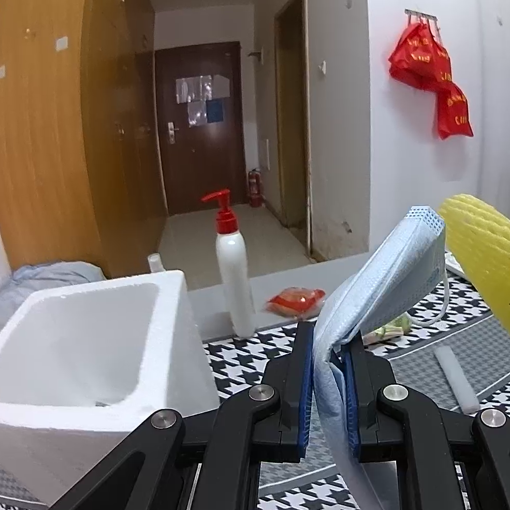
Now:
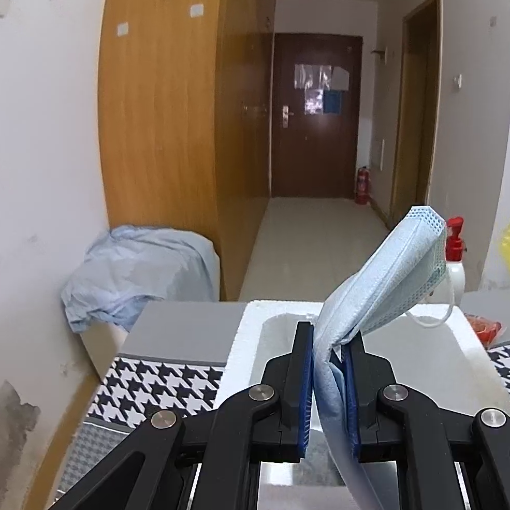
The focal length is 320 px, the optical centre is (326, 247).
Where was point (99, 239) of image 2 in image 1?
[3, 284]
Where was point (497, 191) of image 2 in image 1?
[368, 166]
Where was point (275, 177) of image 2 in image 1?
[169, 195]
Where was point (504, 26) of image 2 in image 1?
[359, 5]
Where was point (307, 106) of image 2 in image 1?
[191, 119]
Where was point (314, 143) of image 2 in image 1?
[202, 154]
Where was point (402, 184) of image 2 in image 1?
[288, 179]
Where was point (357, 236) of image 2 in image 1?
[252, 238]
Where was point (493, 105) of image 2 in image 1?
[354, 84]
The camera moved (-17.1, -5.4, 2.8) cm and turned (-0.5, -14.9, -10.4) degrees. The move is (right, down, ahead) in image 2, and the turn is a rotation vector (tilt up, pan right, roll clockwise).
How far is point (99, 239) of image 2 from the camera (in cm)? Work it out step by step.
In image 1: (3, 284)
Lens distortion: too large to triangulate
Depth by eye: about 120.0 cm
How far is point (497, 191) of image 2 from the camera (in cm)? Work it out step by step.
In image 1: (368, 166)
Lens distortion: too large to triangulate
Depth by eye: about 132.6 cm
